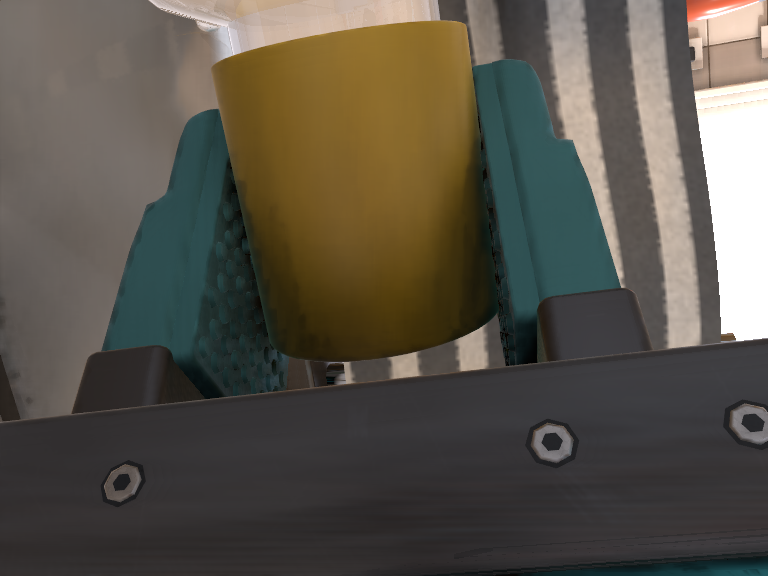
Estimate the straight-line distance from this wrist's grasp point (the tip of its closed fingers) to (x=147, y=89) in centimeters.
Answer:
8.6

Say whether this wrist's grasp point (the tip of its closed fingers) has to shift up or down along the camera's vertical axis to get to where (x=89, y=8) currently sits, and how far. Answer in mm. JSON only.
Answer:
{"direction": "up", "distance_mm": 43}

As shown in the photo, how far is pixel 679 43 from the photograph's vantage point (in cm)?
19.8

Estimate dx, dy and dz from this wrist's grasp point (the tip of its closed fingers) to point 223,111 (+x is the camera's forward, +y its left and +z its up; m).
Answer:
(-0.029, 0.022, 0.003)

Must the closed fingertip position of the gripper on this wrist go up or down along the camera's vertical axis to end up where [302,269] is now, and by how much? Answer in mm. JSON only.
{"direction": "down", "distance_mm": 21}

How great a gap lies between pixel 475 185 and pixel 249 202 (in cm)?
3.5

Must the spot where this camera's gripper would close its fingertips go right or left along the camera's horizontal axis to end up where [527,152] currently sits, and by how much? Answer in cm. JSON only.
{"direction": "right", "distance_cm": 2.3}

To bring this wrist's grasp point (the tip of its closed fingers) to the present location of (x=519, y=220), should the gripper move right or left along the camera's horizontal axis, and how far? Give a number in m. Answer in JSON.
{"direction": "right", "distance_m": 0.020}

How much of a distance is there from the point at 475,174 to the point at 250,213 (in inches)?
1.38

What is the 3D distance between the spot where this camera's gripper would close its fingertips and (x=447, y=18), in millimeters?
103

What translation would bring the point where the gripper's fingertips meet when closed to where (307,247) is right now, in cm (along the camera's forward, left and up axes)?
(-3.4, 0.9, -1.8)

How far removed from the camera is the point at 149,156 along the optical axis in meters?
0.178

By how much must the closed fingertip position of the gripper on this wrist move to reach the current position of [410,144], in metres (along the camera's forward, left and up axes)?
(-0.037, -0.006, -0.004)

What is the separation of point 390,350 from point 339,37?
0.044m

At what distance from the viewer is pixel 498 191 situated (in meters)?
0.093

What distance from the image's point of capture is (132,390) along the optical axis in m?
0.081

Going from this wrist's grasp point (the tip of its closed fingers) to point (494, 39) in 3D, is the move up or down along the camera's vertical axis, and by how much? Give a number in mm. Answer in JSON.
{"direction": "up", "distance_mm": 53}

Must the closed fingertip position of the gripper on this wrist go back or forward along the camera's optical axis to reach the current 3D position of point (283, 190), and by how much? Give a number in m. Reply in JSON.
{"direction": "back", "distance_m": 0.035}

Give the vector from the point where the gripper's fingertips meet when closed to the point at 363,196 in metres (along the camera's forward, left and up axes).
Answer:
(-0.037, 0.001, -0.011)

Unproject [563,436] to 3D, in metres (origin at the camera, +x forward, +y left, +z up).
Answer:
(0.062, -0.017, -0.014)
